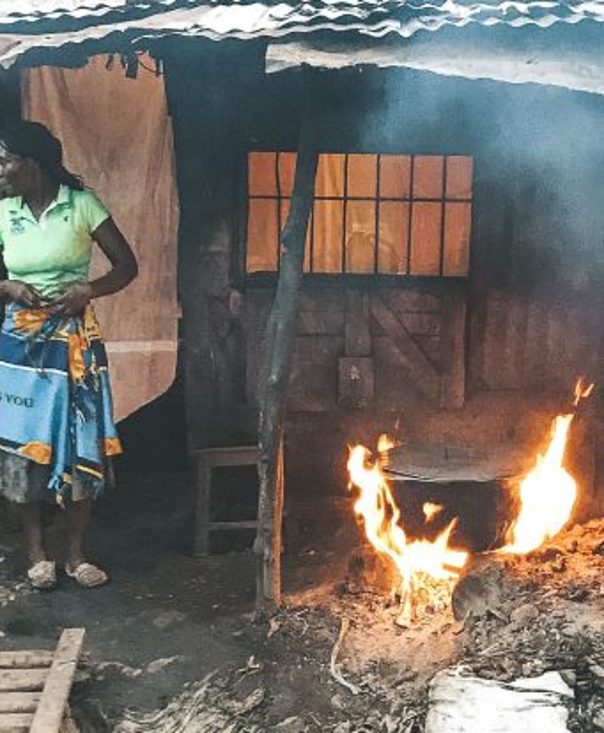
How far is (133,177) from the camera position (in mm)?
8364

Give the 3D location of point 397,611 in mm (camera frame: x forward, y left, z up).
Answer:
(7340, -544, -1399)

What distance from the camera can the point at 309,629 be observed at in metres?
7.20

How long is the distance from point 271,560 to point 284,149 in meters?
3.00

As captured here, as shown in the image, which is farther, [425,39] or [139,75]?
[139,75]

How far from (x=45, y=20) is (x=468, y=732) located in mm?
4301

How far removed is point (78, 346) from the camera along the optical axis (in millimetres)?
7504

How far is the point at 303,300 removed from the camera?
29.3 feet

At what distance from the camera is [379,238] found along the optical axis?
893cm

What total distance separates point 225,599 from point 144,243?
2.37 meters

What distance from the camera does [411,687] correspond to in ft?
21.8

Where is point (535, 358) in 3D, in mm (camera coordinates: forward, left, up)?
(8938, -1619, 55)

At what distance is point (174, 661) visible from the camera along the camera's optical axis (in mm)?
6988

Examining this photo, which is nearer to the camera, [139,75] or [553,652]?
[553,652]

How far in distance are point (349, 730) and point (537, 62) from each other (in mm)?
3476

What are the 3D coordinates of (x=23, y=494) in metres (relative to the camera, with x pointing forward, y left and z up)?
(7.62, 1.66, -0.76)

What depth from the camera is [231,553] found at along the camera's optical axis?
8.52 m

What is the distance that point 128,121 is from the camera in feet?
27.4

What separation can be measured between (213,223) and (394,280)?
1309 millimetres

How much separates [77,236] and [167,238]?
1.16 m

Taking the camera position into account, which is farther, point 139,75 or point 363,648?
point 139,75
